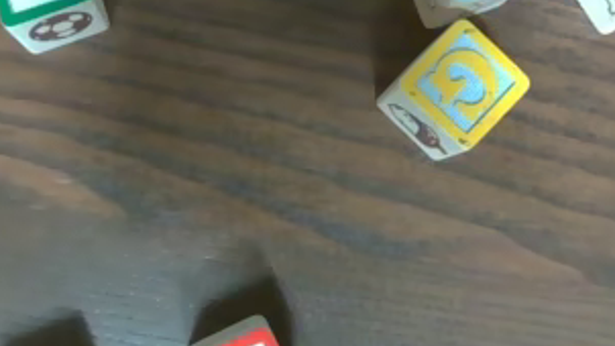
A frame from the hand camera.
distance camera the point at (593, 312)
9.5 inches

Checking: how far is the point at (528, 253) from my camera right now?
9.5 inches

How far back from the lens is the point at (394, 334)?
9.1 inches

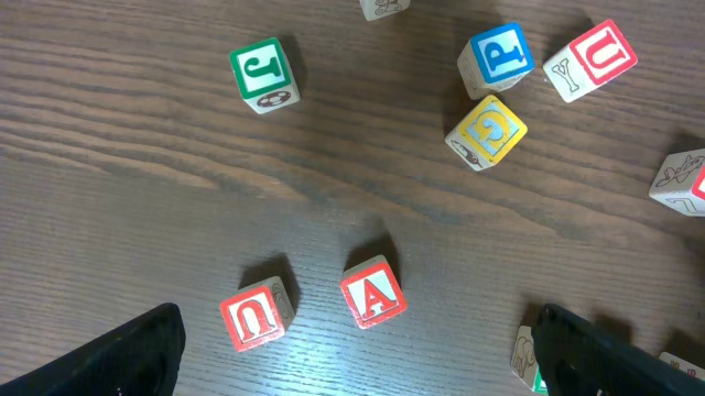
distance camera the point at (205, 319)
9.0 inches

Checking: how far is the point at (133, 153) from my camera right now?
9.2 inches

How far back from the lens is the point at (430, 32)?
9.2 inches

